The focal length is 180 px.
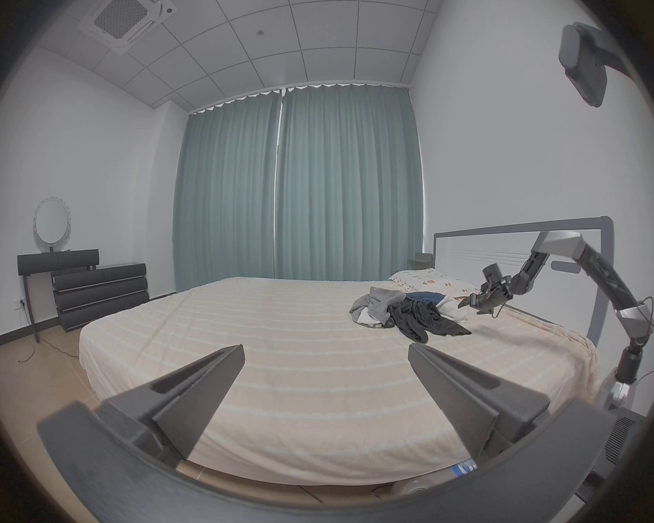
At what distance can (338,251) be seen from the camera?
1965mm

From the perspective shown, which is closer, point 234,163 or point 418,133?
point 418,133

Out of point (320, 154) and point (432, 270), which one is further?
point (320, 154)

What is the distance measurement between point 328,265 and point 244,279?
35.26 inches

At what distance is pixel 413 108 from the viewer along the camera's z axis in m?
1.70

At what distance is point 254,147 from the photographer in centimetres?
191.1

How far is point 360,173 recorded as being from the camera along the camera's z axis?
6.124 ft

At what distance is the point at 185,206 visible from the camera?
2051 mm

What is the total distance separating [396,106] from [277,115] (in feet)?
5.03

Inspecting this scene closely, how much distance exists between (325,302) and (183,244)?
2343mm

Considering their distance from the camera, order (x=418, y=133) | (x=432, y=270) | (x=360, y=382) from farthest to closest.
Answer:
(x=418, y=133)
(x=432, y=270)
(x=360, y=382)

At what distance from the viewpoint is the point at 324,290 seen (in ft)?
4.30

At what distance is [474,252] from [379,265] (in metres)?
1.04

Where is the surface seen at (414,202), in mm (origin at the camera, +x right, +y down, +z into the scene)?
(998, -668, 1863)

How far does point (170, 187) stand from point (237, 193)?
3.856 ft

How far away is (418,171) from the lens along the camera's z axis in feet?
5.94

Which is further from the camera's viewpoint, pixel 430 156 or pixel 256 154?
pixel 256 154

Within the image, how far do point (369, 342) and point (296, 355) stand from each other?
247mm

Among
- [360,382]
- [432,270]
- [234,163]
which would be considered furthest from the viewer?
[234,163]

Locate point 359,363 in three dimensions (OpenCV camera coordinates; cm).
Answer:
(9.1, 28.4, 45.5)

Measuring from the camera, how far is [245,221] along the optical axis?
2009 millimetres

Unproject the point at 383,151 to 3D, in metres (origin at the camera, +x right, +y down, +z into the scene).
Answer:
(0.653, -1.272, 1.826)

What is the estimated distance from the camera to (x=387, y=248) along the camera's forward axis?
1.94 meters
